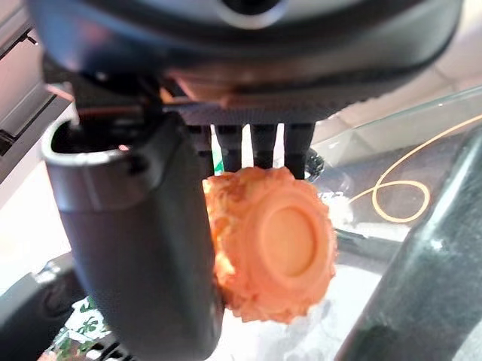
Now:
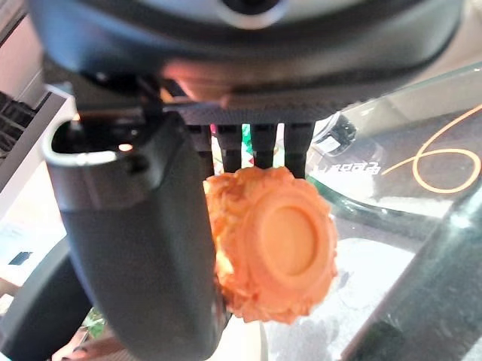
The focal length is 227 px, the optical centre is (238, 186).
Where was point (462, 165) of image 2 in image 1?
[413, 196]
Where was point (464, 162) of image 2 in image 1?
[415, 194]
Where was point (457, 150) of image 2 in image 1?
[409, 182]
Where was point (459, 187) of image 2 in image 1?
[412, 216]
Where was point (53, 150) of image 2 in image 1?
on the gripper
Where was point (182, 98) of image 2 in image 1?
on the gripper
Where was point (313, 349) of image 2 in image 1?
out of view
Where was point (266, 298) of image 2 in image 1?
moved
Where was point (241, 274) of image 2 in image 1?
moved
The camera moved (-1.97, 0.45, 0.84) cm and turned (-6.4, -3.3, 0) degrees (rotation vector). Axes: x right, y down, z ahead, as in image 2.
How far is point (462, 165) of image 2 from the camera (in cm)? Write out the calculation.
Same point in image 1: (413, 196)
Lens distortion: small
Corrected for the turn = (413, 196) rotated by (6.4, 3.3, 0) degrees = (435, 170)
Disparity in x = 435 − 462 = -27 px
Pixels from centre = 435 − 238 = 197 px
Depth = (focal length × move right − pixels from centre × move ahead) ÷ disparity = (227 × (-1.97) − 197 × 0.84) ÷ (-27) = (-447.19 − 165.48) ÷ (-27) = -612.67 ÷ (-27) = 22.7 cm
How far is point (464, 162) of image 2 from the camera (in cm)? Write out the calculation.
Same point in image 1: (415, 194)
Lens distortion: small
Corrected for the turn = (415, 194) rotated by (6.4, 3.3, 0) degrees = (437, 168)
Disparity in x = 437 − 464 = -27 px
Pixels from centre = 437 − 238 = 199 px
Depth = (focal length × move right − pixels from centre × move ahead) ÷ disparity = (227 × (-1.97) − 199 × 0.84) ÷ (-27) = (-447.19 − 167.16) ÷ (-27) = -614.35 ÷ (-27) = 22.8 cm
